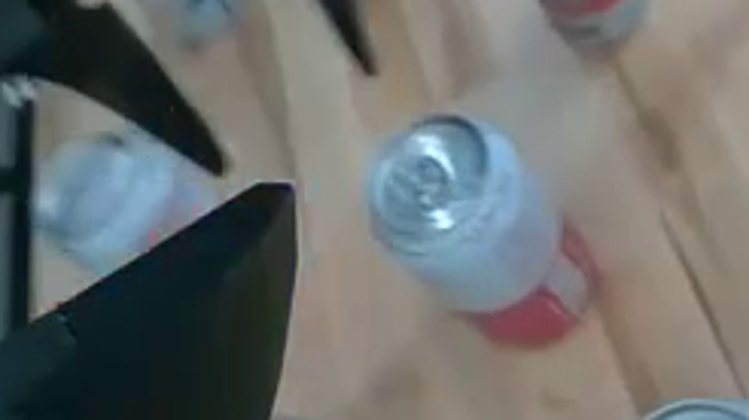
the tall can seen at (470, 223)_width (centimetres):
5.8
the tall can seen at (470, 223) depth (centimetres):
36.9
